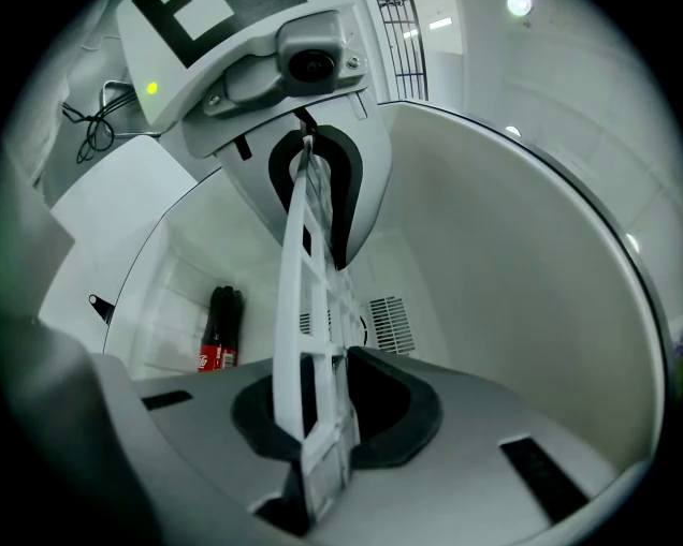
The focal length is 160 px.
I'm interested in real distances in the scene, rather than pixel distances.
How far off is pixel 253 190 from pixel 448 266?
0.181m

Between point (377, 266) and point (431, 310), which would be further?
point (377, 266)

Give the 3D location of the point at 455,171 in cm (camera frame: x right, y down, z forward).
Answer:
(8.6, -7.6, 9.3)

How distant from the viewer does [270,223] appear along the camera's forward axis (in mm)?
91

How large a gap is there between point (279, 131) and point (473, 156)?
0.116 meters

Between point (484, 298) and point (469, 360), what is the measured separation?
0.077 m

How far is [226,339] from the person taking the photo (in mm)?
239

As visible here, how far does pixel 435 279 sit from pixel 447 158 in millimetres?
141

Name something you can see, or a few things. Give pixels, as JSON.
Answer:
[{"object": "white inner walls", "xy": [513, 267]}]

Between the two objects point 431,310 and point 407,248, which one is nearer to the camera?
point 431,310

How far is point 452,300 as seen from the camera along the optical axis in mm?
154

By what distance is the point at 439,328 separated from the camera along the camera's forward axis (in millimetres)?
193

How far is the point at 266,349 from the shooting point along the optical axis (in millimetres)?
253

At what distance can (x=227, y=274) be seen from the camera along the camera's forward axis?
0.316 m

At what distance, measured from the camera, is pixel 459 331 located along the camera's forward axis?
0.479 ft

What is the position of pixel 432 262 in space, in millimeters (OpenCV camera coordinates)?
(115, -13, 189)

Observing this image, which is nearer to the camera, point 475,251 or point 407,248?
point 475,251

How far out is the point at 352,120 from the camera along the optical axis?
67 millimetres
